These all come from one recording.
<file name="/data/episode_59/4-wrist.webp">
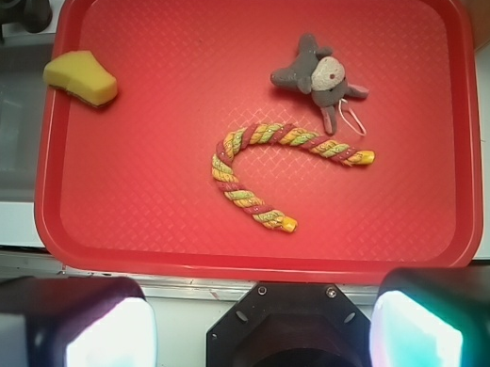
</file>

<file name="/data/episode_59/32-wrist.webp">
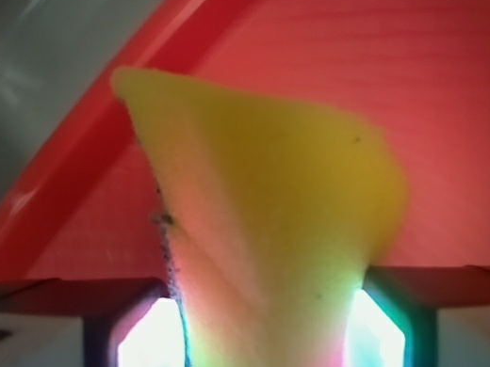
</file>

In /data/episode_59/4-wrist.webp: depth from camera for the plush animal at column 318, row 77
Its depth is about 305 mm.

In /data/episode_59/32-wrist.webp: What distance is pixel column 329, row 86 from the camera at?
The camera is 137 mm from pixel column 329, row 86.

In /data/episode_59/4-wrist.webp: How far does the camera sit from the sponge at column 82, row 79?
Looks like 313 mm.

